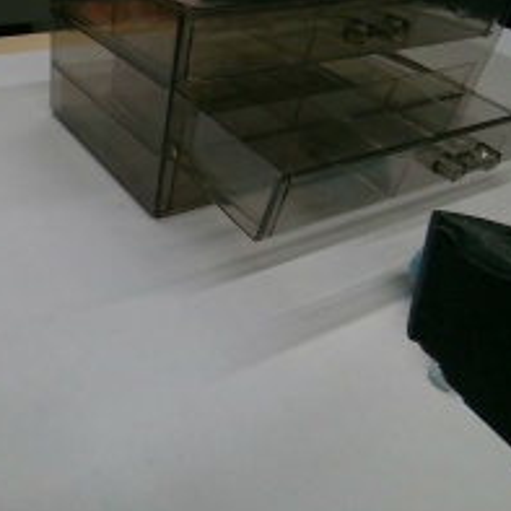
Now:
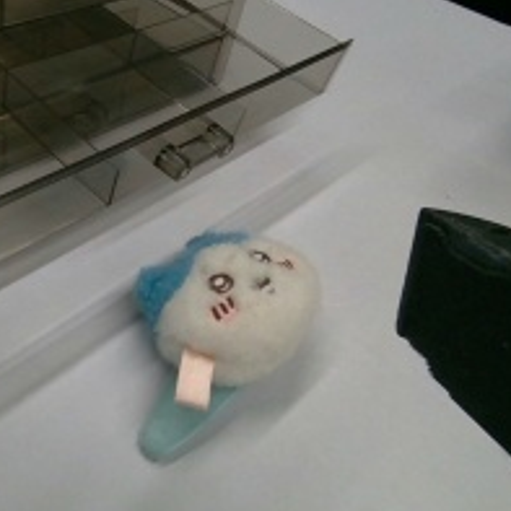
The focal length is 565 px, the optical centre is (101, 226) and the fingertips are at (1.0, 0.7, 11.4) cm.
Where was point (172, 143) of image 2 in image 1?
[448, 152]
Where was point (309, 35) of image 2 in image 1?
out of view
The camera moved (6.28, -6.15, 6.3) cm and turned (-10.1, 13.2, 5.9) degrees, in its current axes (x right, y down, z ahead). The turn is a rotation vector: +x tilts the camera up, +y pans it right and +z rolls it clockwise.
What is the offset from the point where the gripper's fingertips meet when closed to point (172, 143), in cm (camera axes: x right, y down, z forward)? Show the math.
Match in image 1: (448, 152)
Lens distortion: small
With the camera's turn undone = (448, 152) rotated by (10.1, -13.2, -5.9) degrees = (285, 33)
Parallax in x = 285 - 172 = 113 px
Pixels from centre = 285 - 101 = 184 px
Depth = (focal length · move right - pixels from centre · move ahead) / parallax = (565 · 6.28 - 184 · 6.3) / 113 = (3548.2 - 1159.2) / 113 = 2389 / 113 = 21.1 cm
Right of the camera = (x - centre x) · depth / focal length = (172 - 101) · 21.1 / 565 = 2.7 cm
Down from the camera = (y - centre y) · depth / focal length = (143 - 226) · 21.1 / 565 = -3.1 cm
From the fingertips = (right, down, depth) - fingertips = (2.7, -3.1, 21.1) - (1.0, 0.7, 11.4) = (1.7, -3.8, 9.7) cm
Is that point where the fingertips would close? no
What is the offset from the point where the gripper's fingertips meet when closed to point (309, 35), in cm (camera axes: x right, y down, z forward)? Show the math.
Match in image 1: out of view, so can't triangulate
Estimated depth ≈ 26.3 cm
Right of the camera ≈ 9.8 cm
Down from the camera ≈ -9.0 cm
From the fingertips = (right, down, depth) - fingertips = (9.8, -9.0, 26.3) - (1.0, 0.7, 11.4) = (8.8, -9.7, 14.9) cm
Is that point where the fingertips would close? no
